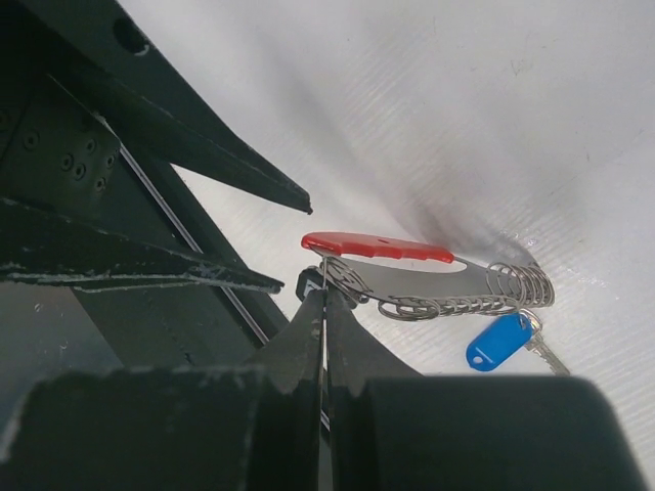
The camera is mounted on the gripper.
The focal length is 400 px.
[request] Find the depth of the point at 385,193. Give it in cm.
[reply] 27.1 centimeters
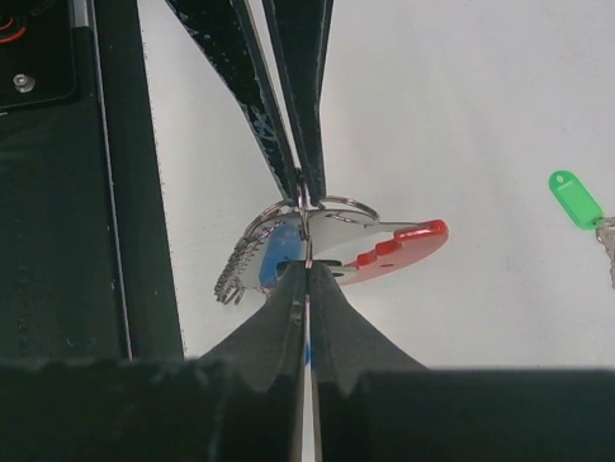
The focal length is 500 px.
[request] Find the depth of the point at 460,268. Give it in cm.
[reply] 34.0 centimeters
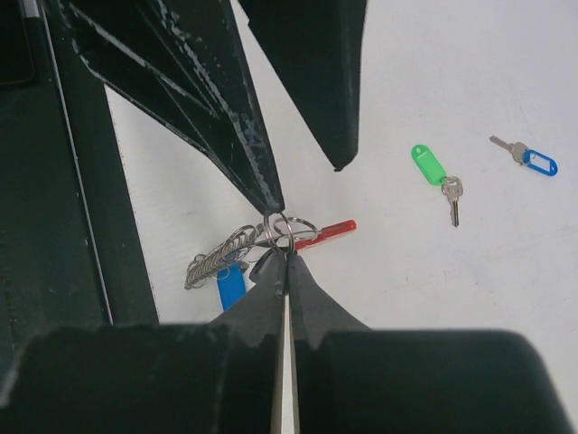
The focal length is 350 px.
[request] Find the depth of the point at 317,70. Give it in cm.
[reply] 11.5 centimeters
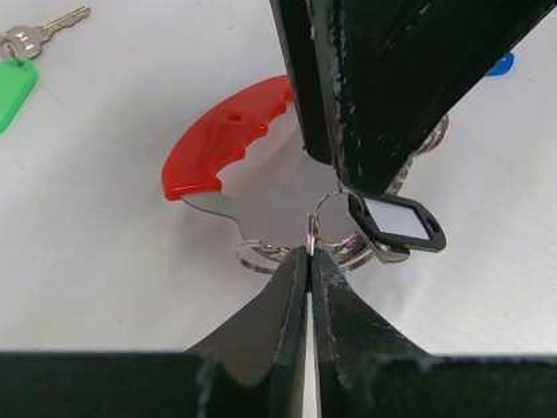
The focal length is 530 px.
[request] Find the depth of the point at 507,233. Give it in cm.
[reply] 23.4 centimeters
